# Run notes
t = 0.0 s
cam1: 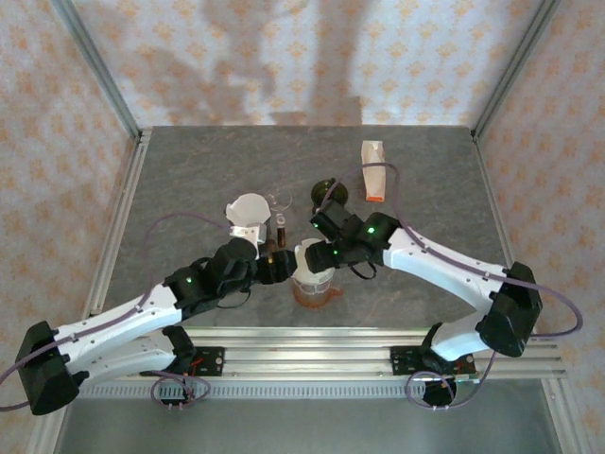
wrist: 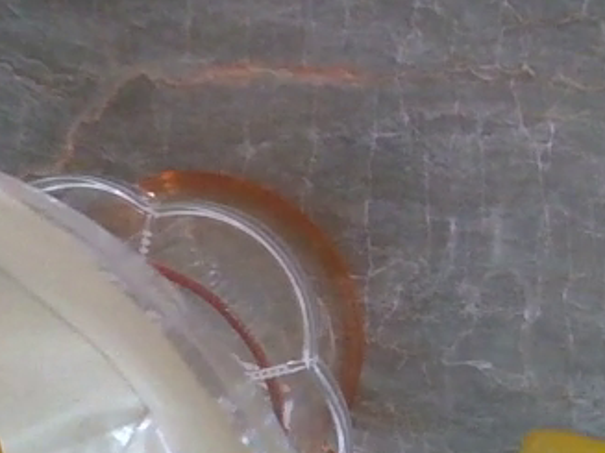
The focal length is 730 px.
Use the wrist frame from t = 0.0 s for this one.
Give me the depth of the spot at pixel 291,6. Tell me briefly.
The depth is 225 mm.

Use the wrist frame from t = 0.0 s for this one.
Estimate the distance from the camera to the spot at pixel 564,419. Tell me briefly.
Depth: 231 mm.

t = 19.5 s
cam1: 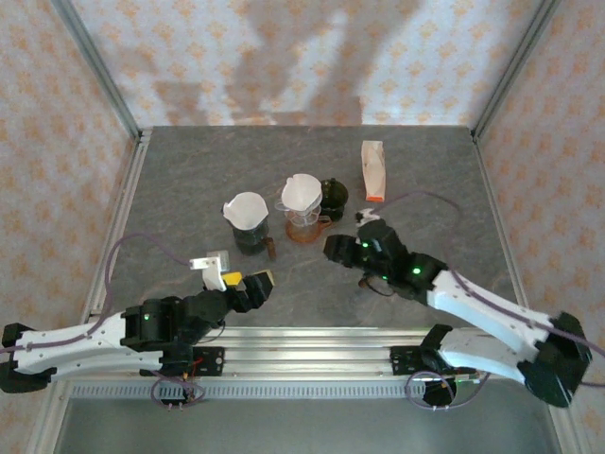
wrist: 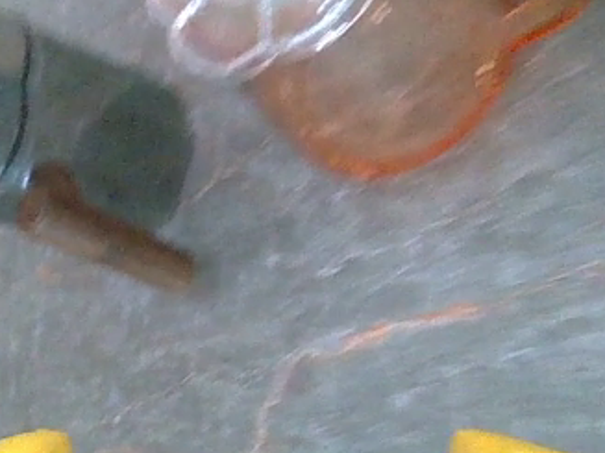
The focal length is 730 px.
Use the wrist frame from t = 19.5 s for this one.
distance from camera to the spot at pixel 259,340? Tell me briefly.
About 297 mm.

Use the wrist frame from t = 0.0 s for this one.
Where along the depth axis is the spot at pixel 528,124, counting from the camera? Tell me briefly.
It's 222 mm away.

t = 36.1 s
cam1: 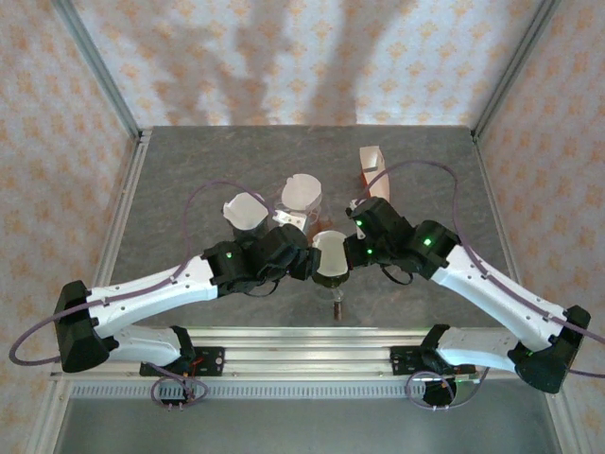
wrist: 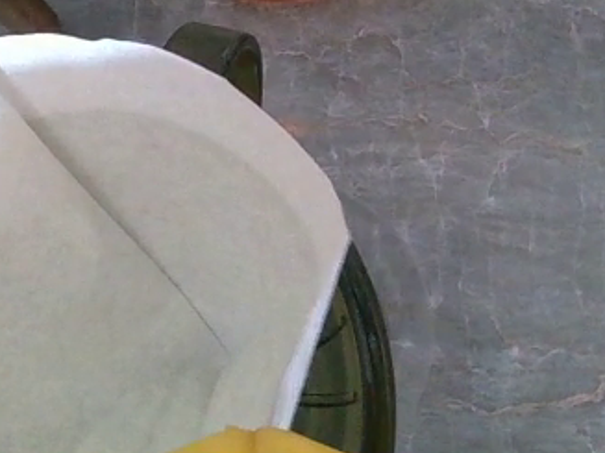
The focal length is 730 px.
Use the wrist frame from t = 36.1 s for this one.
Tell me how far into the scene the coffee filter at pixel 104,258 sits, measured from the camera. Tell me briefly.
Estimated at 135 mm.

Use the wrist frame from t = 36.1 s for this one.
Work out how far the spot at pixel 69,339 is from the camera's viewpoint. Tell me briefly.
Somewhere near 135 mm.

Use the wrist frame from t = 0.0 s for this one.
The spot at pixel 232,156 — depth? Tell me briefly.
Estimated at 232 mm.

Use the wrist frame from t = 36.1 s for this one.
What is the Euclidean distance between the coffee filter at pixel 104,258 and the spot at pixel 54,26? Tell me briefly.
Best guess: 210 mm.

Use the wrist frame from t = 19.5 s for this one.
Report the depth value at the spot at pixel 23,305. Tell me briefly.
I'd estimate 386 mm.

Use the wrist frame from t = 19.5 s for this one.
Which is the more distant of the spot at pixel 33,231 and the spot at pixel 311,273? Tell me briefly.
The spot at pixel 311,273 is deeper.

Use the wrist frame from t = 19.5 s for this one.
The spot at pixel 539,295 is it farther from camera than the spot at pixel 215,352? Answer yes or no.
No.

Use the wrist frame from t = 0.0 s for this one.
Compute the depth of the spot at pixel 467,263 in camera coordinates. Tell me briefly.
Roughly 228 mm from the viewpoint.

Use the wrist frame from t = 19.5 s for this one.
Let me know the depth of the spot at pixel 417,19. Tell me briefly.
That's 222 mm.

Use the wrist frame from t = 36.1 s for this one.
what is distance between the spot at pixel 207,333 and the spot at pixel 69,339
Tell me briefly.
It's about 27 mm.

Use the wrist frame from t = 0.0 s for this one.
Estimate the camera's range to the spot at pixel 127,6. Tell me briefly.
Roughly 230 mm.

